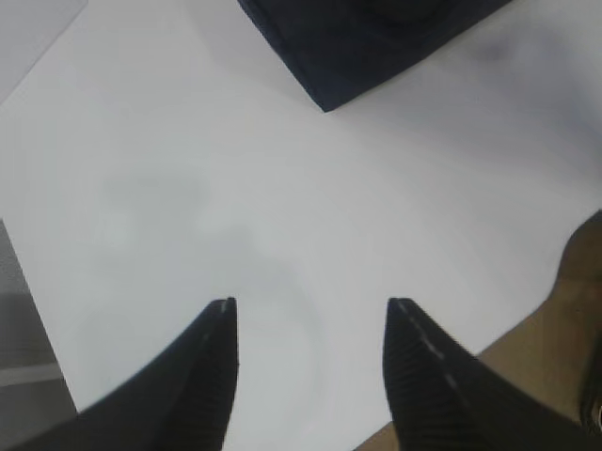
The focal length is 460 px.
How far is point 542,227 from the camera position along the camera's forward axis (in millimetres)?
301

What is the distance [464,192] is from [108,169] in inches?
13.45

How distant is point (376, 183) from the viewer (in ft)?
1.168

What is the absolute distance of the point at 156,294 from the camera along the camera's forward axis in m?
0.413

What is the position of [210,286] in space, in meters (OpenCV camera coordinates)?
(-0.081, 0.063, 0.394)

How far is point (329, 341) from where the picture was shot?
1.125ft

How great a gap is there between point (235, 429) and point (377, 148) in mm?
245

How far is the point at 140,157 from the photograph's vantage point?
455 millimetres

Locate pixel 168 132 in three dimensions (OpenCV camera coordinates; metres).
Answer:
(-0.131, -0.077, 0.447)

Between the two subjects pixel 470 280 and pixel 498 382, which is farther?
pixel 470 280

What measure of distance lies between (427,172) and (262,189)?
137 mm

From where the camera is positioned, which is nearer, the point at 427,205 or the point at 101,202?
the point at 427,205

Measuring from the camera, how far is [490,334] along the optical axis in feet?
0.984

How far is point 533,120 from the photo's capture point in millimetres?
320

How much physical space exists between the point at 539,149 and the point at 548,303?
0.102 meters

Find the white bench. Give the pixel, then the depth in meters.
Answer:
(188, 189), 0.423 meters

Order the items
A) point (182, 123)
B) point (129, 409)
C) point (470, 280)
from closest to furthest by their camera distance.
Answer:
point (129, 409), point (470, 280), point (182, 123)

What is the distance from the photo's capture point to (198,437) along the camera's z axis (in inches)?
3.20
